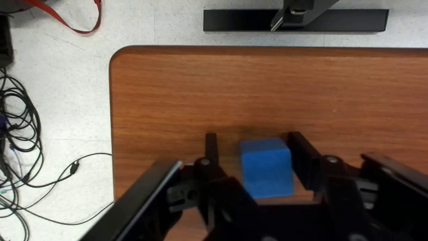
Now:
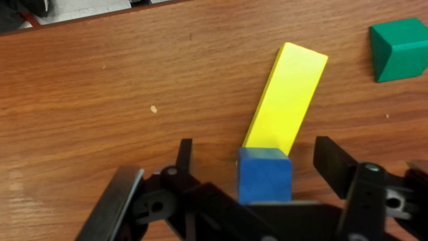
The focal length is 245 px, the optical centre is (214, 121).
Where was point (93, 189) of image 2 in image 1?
hidden
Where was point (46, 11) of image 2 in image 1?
out of view
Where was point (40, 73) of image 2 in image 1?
[250, 103]
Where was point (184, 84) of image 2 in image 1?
[407, 146]
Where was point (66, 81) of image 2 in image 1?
[277, 117]
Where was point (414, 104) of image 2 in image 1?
out of view
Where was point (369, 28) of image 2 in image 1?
out of view
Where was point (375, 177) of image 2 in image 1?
on the gripper
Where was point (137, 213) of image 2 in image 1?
on the gripper
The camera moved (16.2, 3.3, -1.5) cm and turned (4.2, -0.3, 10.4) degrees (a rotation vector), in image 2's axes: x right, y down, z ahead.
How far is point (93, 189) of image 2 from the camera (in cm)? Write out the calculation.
Match in image 1: hidden, so can't triangulate
Depth ≈ 20.0 cm
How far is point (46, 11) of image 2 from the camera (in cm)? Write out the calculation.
Match in image 1: out of view, so can't triangulate
Depth ≈ 93.4 cm
